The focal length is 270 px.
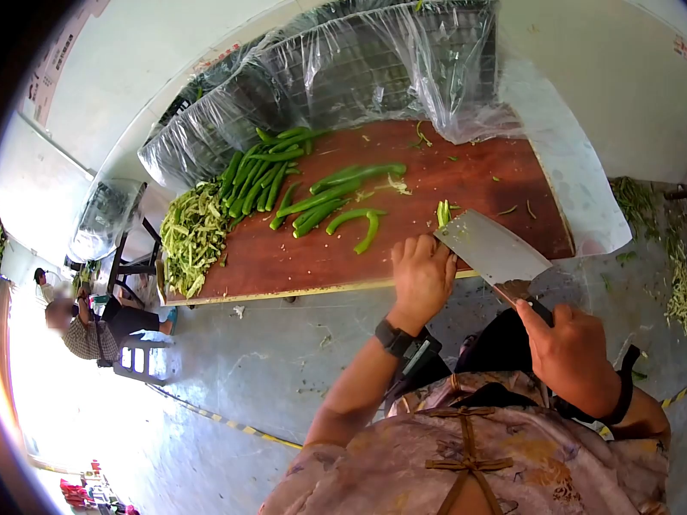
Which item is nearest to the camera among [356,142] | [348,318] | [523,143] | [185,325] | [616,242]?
[616,242]

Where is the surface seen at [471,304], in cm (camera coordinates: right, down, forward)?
(54.4, 19.9, 102.0)

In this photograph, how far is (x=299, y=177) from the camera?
0.583 m

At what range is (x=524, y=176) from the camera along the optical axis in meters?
0.385

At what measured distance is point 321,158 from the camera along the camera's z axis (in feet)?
1.893

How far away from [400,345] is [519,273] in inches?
7.60

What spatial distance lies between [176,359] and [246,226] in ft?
5.145

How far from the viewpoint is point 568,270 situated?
2.879 ft

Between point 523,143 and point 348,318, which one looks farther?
point 348,318

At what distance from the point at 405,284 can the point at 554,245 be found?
0.838 feet

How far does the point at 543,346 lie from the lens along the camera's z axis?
0.572ft

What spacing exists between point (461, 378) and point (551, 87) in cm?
77.3

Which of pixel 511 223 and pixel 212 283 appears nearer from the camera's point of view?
pixel 511 223

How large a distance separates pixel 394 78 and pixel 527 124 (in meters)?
0.306

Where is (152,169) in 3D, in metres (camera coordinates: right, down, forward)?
(-0.571, -0.260, 0.593)

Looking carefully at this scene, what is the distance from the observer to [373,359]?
0.338 meters

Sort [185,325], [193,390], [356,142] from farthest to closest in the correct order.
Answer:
[185,325]
[193,390]
[356,142]

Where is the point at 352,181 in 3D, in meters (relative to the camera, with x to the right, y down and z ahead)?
(0.014, -0.148, 0.502)

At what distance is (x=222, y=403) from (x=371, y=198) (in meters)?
1.447

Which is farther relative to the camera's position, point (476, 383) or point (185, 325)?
point (185, 325)

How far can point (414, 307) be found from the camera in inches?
13.91

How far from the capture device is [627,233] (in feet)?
0.838

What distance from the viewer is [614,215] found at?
0.286 metres
